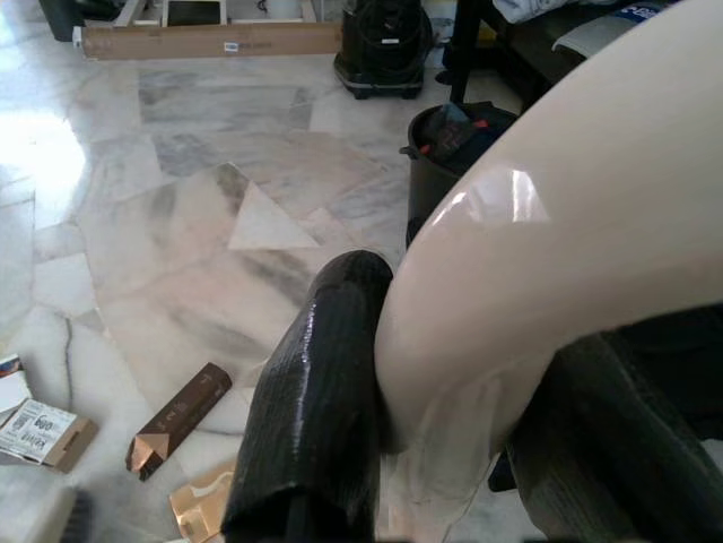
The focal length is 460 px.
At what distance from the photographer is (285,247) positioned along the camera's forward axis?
1.05 metres

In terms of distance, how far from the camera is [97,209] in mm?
1110

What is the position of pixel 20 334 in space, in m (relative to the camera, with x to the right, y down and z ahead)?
(-0.652, 0.133, 0.874)

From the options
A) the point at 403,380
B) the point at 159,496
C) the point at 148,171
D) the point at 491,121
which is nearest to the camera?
the point at 403,380

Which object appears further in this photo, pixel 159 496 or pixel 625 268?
pixel 159 496

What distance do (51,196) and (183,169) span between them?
12.55 inches

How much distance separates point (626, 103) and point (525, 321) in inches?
1.45

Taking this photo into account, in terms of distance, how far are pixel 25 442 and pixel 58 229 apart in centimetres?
53.7

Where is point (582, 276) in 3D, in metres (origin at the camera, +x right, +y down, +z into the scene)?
(0.035, 0.002, 0.073)

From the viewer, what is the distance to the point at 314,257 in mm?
1028

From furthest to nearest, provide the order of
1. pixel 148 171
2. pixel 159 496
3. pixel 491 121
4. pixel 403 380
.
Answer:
pixel 148 171 > pixel 491 121 > pixel 159 496 > pixel 403 380

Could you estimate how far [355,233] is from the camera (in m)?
1.08

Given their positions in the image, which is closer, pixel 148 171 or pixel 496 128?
pixel 496 128

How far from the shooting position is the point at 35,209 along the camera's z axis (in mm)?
1103

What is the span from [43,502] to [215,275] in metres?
0.47

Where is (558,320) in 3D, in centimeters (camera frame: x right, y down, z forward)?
(3.3, 1.0, 7.8)

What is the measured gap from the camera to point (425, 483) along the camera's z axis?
0.08 m

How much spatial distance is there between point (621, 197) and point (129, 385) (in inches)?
35.53

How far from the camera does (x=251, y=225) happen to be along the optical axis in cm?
108.9

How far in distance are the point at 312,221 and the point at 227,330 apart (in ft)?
1.14

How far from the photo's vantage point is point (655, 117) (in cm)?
6.2

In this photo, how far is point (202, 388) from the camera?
30.41 inches
